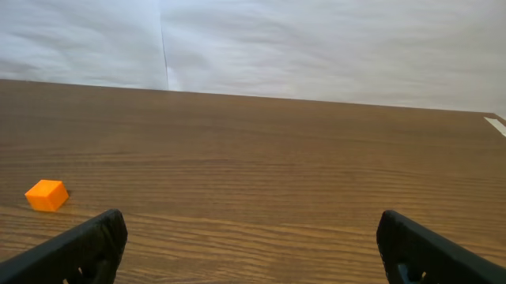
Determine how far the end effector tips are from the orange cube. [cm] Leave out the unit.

31.1

